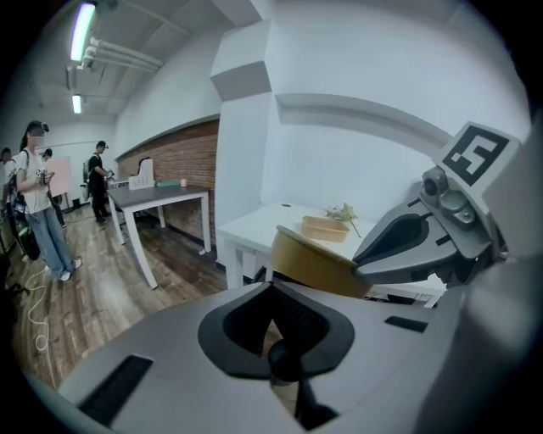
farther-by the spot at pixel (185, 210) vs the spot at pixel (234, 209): 56 centimetres
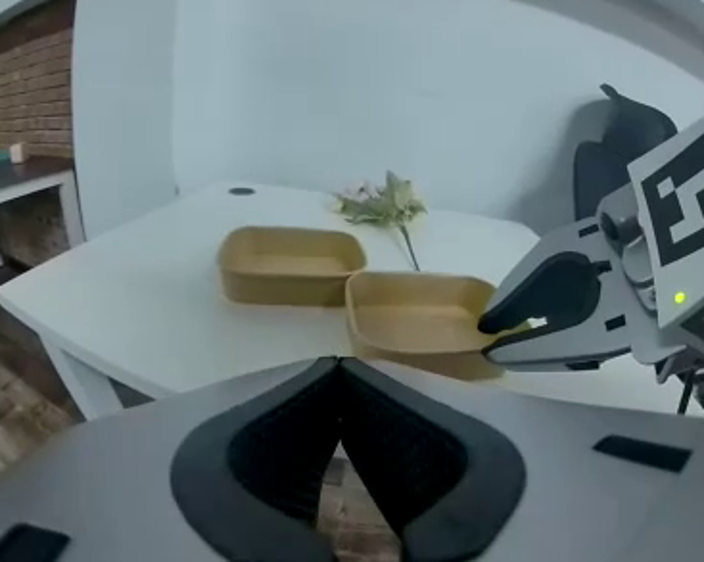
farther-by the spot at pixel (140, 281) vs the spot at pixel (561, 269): 12 centimetres
